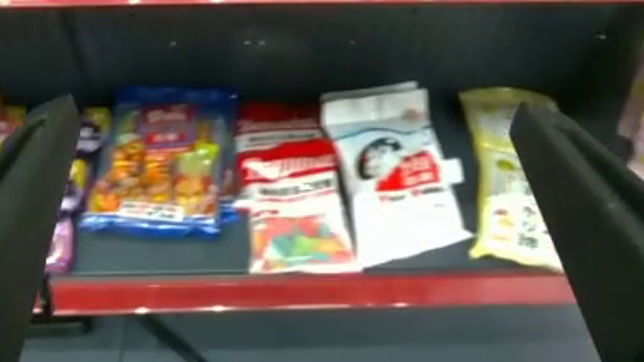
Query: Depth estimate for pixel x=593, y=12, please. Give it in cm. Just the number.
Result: 75.4
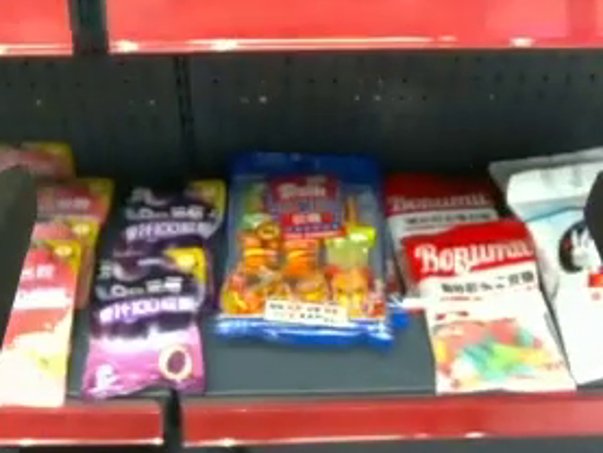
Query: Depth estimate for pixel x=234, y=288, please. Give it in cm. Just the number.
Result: 65.2
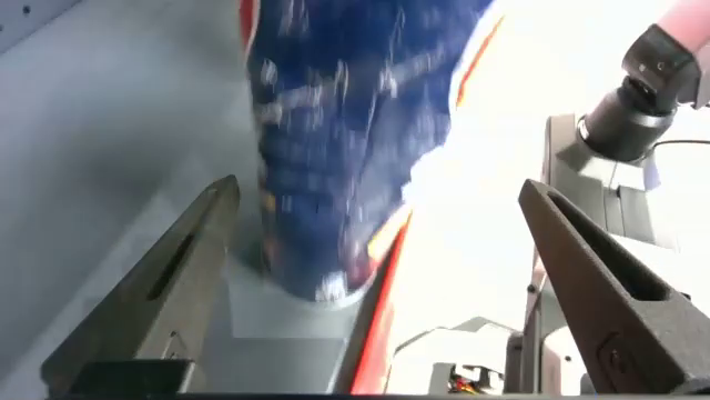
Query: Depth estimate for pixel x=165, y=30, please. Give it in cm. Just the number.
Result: 27.8
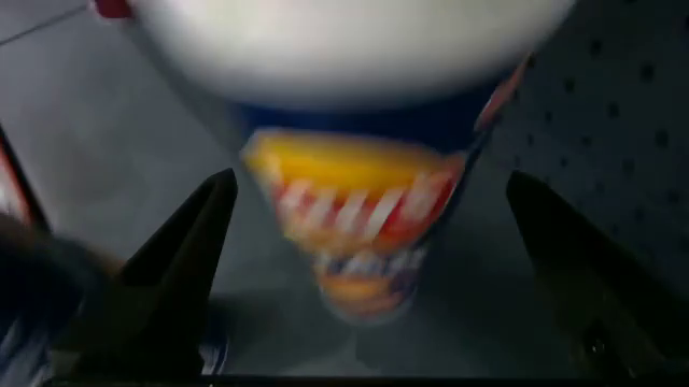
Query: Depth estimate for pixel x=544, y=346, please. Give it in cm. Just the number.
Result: 19.1
